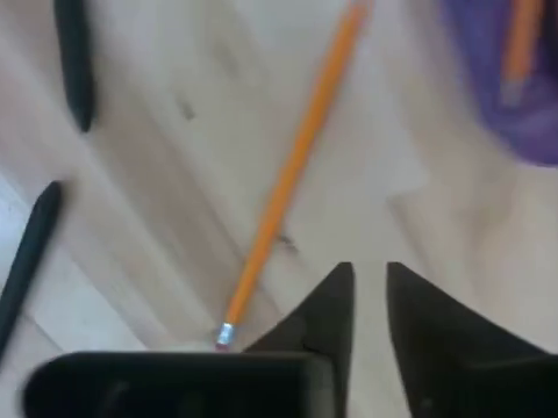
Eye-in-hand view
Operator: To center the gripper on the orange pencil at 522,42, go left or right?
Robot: right
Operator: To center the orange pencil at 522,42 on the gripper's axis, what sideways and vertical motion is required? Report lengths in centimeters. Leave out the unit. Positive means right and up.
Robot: (6.2, 6.6)
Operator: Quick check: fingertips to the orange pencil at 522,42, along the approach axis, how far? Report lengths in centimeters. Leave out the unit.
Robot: 6.3
